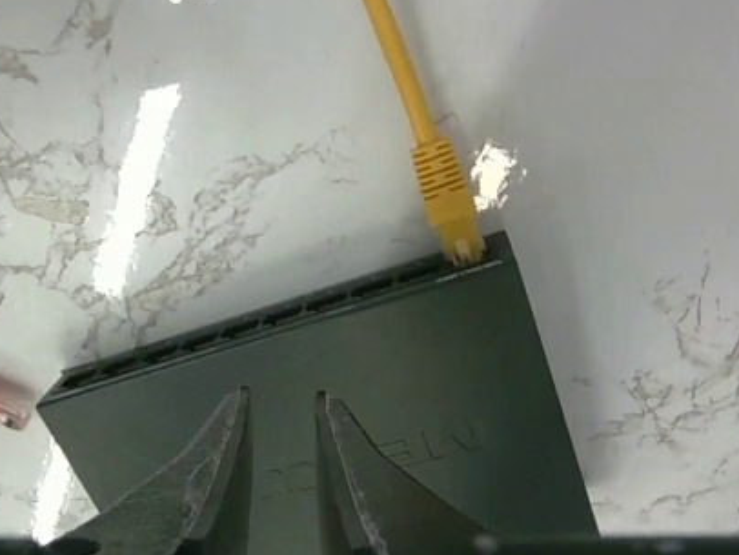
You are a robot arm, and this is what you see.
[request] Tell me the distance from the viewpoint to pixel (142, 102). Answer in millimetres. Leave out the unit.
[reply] 208
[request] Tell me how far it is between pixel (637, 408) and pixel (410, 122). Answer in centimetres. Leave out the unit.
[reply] 12.0
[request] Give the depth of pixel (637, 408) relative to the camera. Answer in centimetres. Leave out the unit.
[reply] 23.8
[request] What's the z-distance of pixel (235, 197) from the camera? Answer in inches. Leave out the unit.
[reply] 8.6
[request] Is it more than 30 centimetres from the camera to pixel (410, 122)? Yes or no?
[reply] No
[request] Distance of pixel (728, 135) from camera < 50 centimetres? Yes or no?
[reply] Yes
